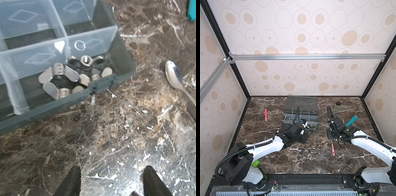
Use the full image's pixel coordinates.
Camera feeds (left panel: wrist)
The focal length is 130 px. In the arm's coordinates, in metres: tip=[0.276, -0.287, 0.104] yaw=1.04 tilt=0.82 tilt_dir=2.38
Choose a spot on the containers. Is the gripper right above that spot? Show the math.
Containers: pixel (21, 17)
Where the gripper would land: (93, 161)
Gap right in the picture ≈ -0.108 m
Gap up in the picture ≈ 0.173 m
Picture right, in the arm's axes = (cos(yaw), sin(yaw)) = (cos(1.04), sin(1.04)) = (0.506, 0.862)
Picture up, in the arm's axes = (-sin(yaw), cos(yaw)) = (-0.862, 0.506)
Move = gap right * picture right + gap up * picture up = -0.108 * (0.506, 0.862) + 0.173 * (-0.862, 0.506) = (-0.204, -0.006) m
Goal = tip + move = (0.276, -0.287) + (-0.204, -0.006) = (0.072, -0.293) m
Distance to move = sqrt((-0.204)^2 + (-0.006)^2) = 0.204 m
Lined up (within 0.02 m)? 0.204 >= 0.02, so no
